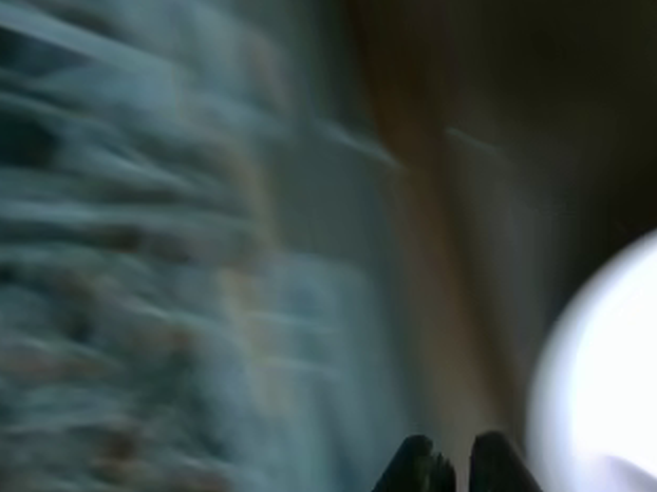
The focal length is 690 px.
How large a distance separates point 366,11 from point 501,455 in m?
0.190

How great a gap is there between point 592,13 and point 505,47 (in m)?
0.030

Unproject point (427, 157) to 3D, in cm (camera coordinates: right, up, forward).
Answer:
(3.4, 3.0, 23.2)

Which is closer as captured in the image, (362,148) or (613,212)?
(613,212)

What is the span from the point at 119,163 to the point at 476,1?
144 millimetres

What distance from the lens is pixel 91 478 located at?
27.9 centimetres

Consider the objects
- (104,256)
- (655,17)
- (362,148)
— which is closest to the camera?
(655,17)

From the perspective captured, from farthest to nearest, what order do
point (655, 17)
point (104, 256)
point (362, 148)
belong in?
1. point (104, 256)
2. point (362, 148)
3. point (655, 17)

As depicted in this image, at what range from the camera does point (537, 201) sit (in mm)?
219

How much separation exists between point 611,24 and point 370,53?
0.082m

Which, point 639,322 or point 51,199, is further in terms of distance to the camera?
point 51,199

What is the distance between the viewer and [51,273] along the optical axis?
0.924 feet

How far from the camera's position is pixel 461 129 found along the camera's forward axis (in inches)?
8.97

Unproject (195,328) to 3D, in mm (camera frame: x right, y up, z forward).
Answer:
(-47, -30, 264)

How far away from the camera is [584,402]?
213 millimetres

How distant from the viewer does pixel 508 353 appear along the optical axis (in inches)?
8.80

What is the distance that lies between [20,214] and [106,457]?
98mm

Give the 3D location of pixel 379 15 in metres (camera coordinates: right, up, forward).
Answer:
(0.018, 0.080, 0.236)

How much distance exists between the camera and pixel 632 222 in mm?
207

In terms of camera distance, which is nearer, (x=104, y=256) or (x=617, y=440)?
(x=617, y=440)

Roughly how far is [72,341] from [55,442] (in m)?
0.040

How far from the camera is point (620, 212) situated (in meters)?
0.208

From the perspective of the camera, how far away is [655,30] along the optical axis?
0.662 feet
